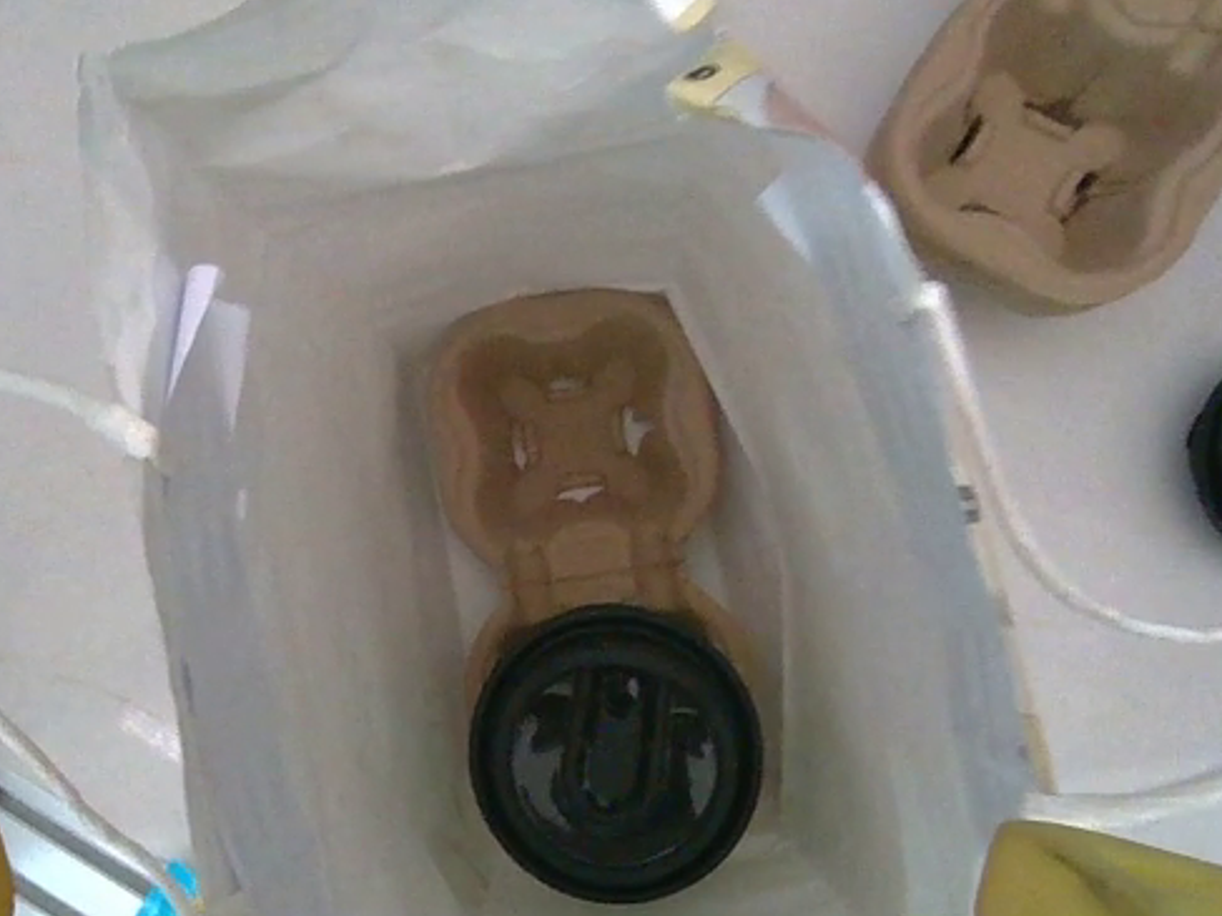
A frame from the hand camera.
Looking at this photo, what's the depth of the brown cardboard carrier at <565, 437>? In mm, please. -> About 418 mm
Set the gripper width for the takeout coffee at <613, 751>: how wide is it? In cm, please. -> About 8.7 cm
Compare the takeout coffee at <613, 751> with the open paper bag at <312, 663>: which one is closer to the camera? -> The open paper bag
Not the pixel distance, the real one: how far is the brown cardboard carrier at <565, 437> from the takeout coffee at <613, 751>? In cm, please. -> About 16.6 cm
